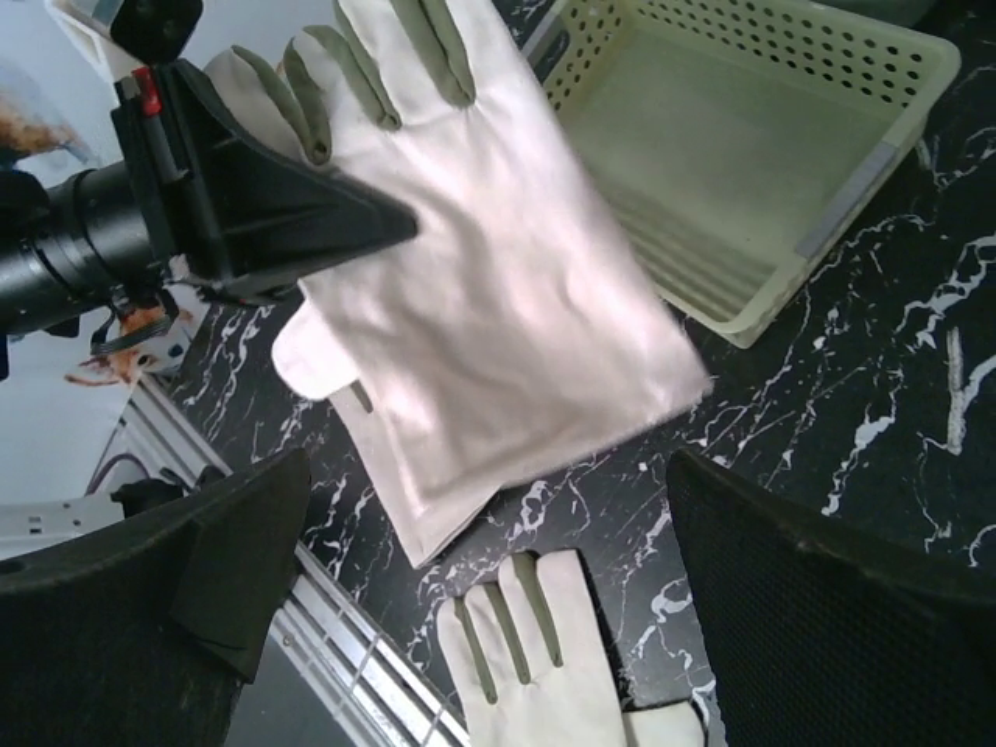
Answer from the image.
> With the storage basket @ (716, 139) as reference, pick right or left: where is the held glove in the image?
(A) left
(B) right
A
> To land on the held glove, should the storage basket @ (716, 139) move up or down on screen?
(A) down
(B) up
A
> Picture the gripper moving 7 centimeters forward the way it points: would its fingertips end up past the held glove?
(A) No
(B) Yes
A
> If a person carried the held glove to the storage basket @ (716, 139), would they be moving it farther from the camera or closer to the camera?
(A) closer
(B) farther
B
